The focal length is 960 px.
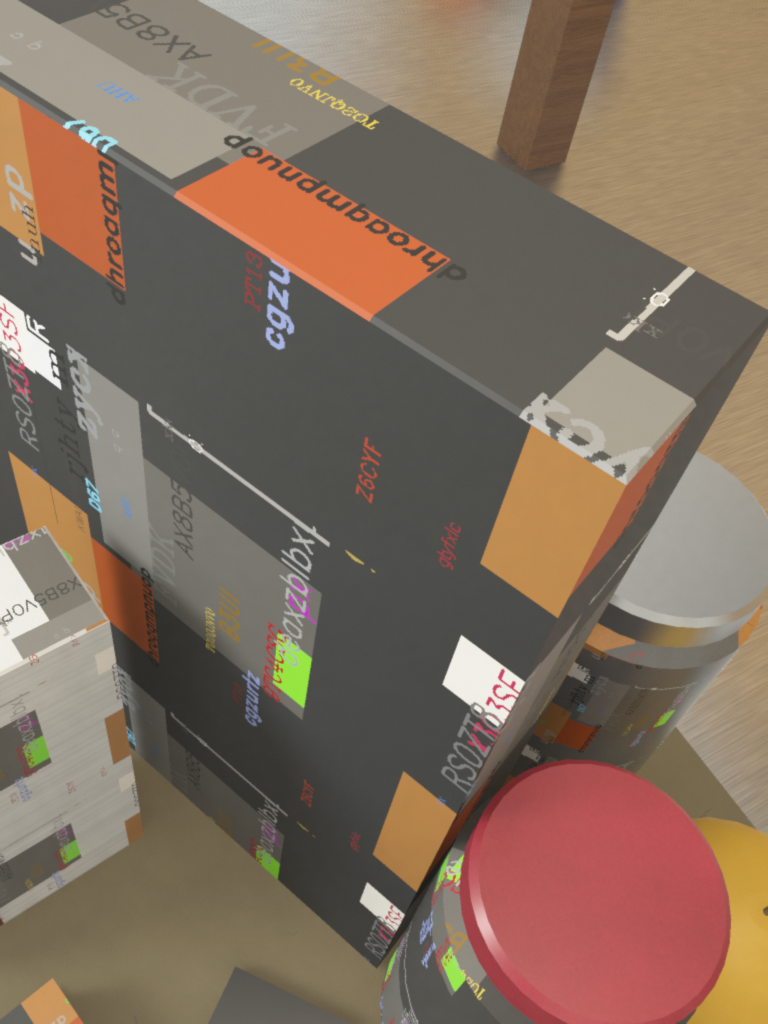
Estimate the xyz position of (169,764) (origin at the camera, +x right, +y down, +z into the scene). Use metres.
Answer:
(-0.081, 0.095, 0.364)

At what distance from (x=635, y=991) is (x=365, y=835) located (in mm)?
88

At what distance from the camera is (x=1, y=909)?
1.078ft

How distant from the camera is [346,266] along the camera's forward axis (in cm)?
15.7

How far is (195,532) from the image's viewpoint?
23.3 cm

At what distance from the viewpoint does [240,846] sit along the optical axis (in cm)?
36.7

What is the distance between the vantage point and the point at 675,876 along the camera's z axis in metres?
0.234

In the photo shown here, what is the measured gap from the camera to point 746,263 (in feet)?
5.825

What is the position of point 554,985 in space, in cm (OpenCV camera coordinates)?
(3.8, 10.6, 21.5)

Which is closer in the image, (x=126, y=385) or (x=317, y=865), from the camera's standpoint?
(x=126, y=385)

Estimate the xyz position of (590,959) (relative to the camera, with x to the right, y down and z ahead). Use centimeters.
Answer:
(4.7, 10.2, 21.9)

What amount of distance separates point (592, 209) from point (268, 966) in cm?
170.4

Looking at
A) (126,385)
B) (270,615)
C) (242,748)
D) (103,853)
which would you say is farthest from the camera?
(103,853)

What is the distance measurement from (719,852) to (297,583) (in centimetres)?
18.9

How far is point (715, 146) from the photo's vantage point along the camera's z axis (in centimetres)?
203.2

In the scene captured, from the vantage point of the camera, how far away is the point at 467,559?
0.557ft

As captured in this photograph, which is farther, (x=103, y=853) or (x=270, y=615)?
(x=103, y=853)

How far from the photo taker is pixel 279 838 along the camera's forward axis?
330 millimetres

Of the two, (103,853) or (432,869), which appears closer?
(432,869)

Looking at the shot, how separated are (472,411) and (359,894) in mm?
216

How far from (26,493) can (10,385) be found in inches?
1.94

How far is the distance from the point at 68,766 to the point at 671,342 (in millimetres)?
218

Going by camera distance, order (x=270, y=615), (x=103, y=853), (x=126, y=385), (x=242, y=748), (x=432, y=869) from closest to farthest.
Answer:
(x=126, y=385)
(x=270, y=615)
(x=432, y=869)
(x=242, y=748)
(x=103, y=853)
